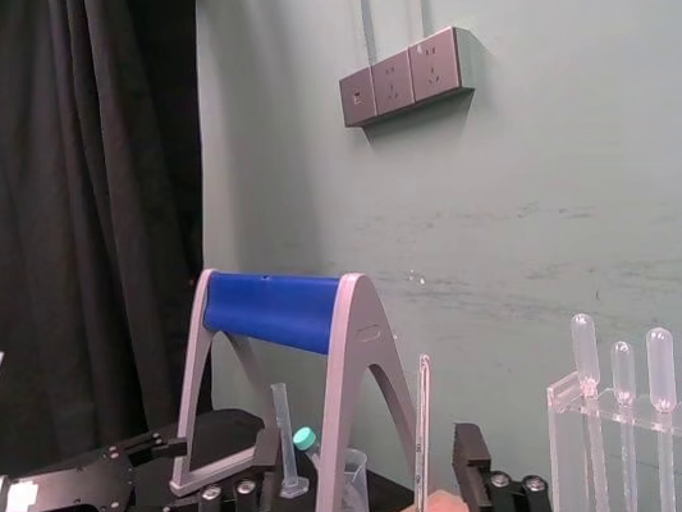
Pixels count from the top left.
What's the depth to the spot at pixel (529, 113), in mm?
695
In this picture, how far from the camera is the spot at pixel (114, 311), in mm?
1068
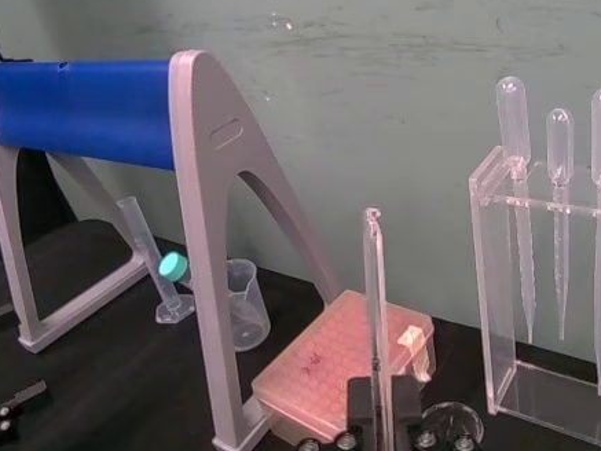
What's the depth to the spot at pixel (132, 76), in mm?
354
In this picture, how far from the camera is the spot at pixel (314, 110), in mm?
801
